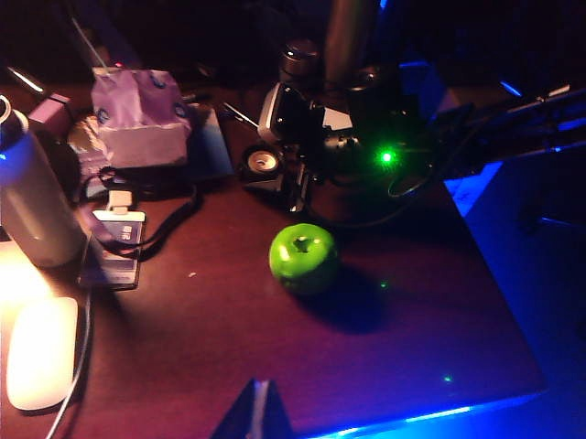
closer one (the green apple at pixel (304, 259), the black thermos bottle cap at pixel (263, 165)): green apple
closer one (the surface at (560, 124), the lanyard at pixel (163, 237)): surface at (560, 124)
closer one (the surface at (214, 170), the surface at (391, 392)): surface at (391, 392)
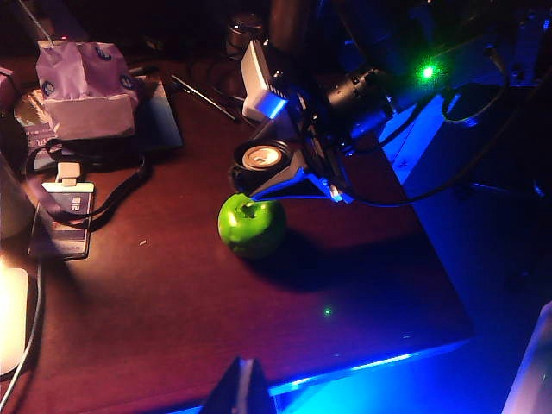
closer one (the surface at (401, 305), the surface at (29, 92)): surface at (401, 305)
closer one (the surface at (376, 53), the squat black thermos bottle cap at pixel (260, 157)): surface at (376, 53)
closer one (the surface at (172, 370), the surface at (139, 220)): surface at (172, 370)
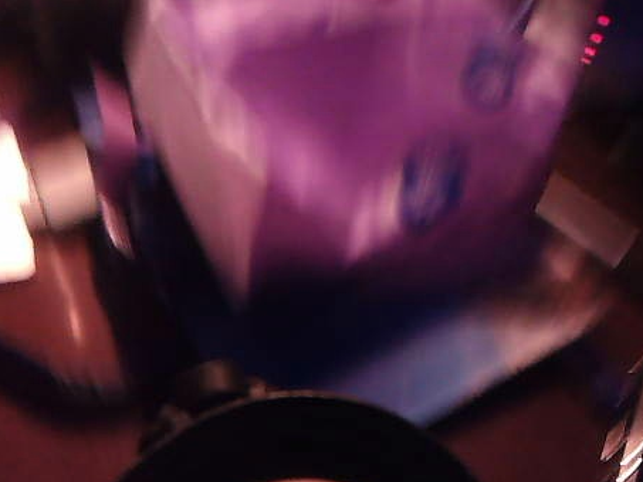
closer one (the surface at (132, 67), the surface at (200, 152)): surface at (200, 152)
closer one (the surface at (640, 238), the surface at (352, 241)): surface at (352, 241)
